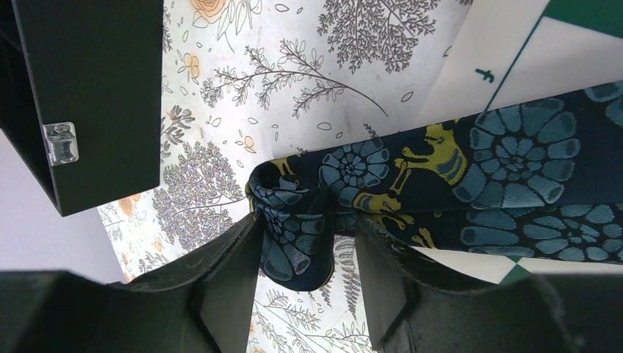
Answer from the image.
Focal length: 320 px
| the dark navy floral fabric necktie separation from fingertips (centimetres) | 7.9 |
